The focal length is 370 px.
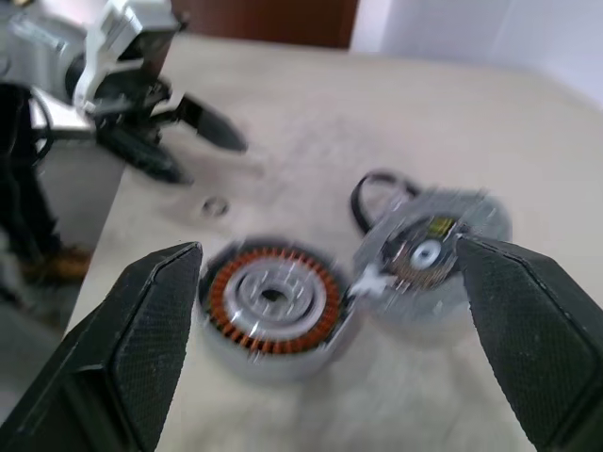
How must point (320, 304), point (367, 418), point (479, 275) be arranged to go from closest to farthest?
point (479, 275) < point (367, 418) < point (320, 304)

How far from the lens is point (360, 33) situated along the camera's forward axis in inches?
37.71

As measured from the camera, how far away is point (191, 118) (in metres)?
0.33

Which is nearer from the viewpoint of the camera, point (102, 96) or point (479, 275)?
point (479, 275)

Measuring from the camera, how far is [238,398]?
0.19 metres

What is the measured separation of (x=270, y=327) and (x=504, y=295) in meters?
0.14

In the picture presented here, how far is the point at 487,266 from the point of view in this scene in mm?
87

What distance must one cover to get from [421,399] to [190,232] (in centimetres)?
19.3

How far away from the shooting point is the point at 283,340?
0.20 metres

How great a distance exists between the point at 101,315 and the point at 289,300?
0.525 ft

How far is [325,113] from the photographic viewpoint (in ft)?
1.57

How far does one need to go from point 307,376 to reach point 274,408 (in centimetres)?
2.5

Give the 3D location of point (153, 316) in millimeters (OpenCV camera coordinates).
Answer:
(-28, 18, 70)

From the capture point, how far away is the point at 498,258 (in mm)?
83

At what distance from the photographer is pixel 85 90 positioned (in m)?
0.26

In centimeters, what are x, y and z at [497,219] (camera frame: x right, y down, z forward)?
(10.3, -0.2, 19.1)

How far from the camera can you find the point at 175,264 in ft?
0.27

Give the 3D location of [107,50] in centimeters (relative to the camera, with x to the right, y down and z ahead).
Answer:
(-12.8, -11.6, 24.6)

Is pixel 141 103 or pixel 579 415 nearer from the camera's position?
pixel 579 415

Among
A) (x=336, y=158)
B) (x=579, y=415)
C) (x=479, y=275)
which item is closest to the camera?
(x=579, y=415)

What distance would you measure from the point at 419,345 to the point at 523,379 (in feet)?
0.51

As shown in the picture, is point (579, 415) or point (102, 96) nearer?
point (579, 415)

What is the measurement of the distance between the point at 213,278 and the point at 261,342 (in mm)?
53
